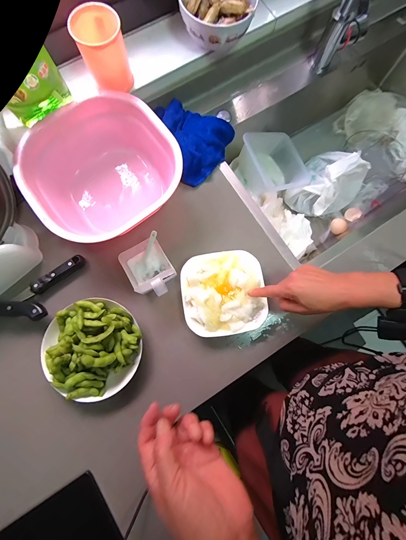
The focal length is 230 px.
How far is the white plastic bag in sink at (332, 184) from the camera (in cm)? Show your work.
Opposite edges: (354, 152), (306, 216)
Real span ≈ 21.9 cm
Span in the image = √((354 - 306)² + (216 - 152)²) = 80 px
Depth = focal length · real span / span in the image = 230 · 21.9 / 80 = 63.0 cm
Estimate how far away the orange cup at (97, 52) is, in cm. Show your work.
Opposite edges: (88, 2), (109, 90)
Real span ≈ 17.0 cm
Span in the image = √((109 - 88)² + (90 - 2)²) = 90 px
Depth = focal length · real span / span in the image = 230 · 17.0 / 90 = 43.4 cm
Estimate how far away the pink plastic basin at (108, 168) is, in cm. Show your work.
Opposite edges: (34, 212), (161, 121)
Real span ≈ 31.0 cm
Span in the image = √((161 - 34)² + (212 - 121)²) = 156 px
Depth = focal length · real span / span in the image = 230 · 31.0 / 156 = 45.7 cm
